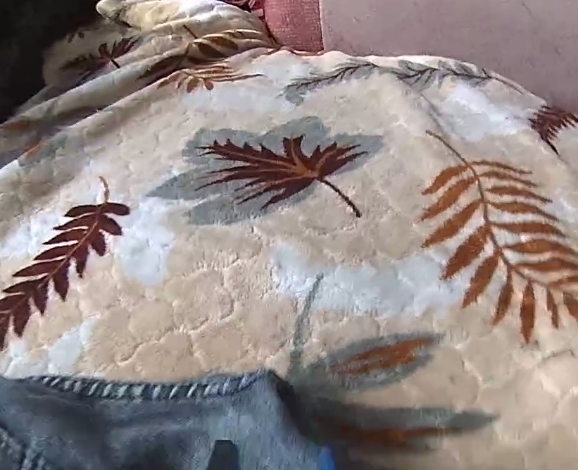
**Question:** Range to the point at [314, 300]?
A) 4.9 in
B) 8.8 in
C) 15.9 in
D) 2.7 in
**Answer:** B

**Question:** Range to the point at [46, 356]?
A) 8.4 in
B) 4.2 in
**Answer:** A

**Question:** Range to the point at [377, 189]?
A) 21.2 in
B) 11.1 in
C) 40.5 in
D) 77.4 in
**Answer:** B

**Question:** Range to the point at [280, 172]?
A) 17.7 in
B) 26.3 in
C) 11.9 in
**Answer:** C

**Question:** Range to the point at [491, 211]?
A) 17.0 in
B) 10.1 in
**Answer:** B

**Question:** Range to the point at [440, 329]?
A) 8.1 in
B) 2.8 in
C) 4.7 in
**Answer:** A

